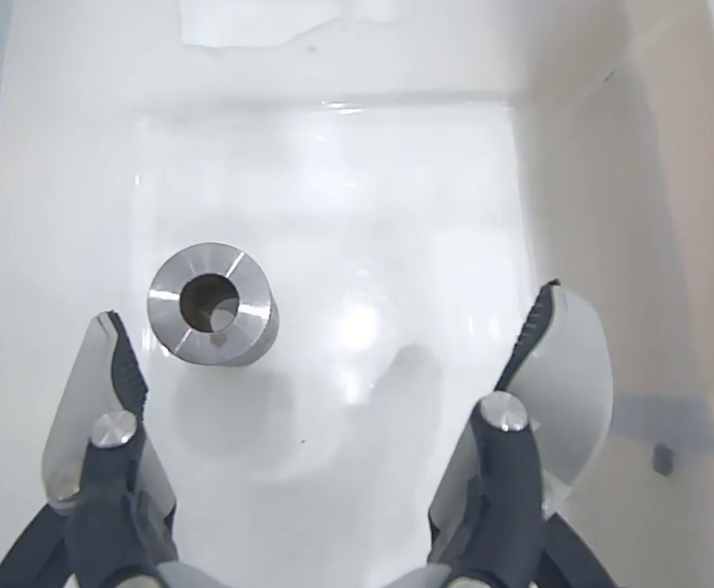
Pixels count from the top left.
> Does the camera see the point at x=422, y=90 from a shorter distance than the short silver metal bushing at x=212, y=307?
no
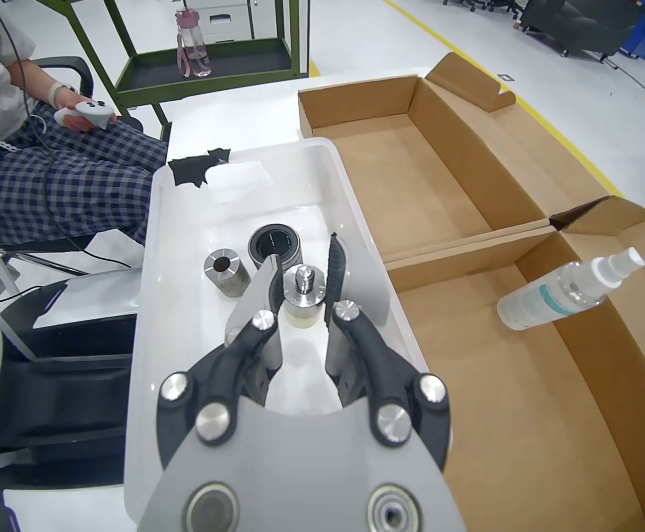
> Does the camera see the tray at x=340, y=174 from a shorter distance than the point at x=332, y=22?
yes
